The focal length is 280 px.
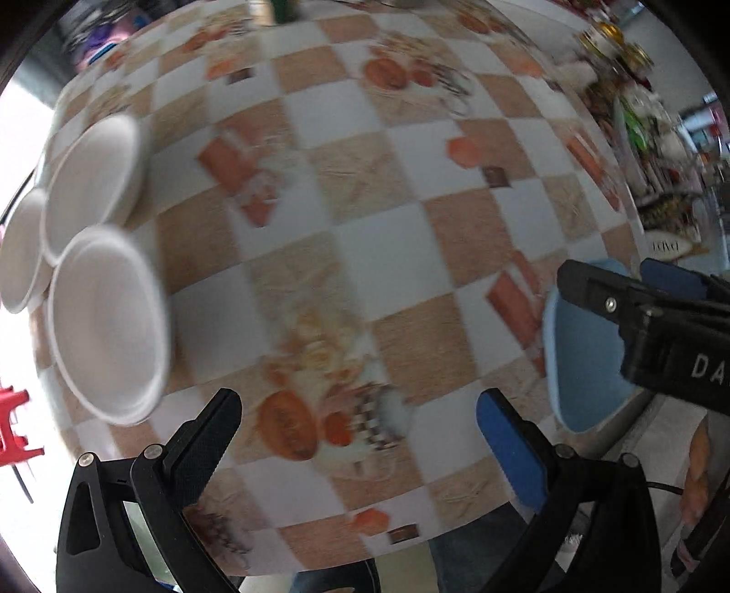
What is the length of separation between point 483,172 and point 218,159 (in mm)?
250

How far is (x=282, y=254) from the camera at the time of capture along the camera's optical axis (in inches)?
8.48

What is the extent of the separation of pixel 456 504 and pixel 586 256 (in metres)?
0.300

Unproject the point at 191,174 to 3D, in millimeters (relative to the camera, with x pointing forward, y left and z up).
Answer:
(208, 157, 128)

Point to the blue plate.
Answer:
(588,365)

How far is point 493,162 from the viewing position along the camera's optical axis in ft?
0.764

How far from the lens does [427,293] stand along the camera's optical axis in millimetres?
225

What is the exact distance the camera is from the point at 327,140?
0.219m

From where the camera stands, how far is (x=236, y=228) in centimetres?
21.2

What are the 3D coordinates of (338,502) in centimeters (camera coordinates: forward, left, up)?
(21.6, 1.9, -17.5)

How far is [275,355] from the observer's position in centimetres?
21.4

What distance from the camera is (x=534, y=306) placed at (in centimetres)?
23.4

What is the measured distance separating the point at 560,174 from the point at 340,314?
298mm

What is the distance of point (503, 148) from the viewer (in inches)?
9.22

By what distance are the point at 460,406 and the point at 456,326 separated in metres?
0.070
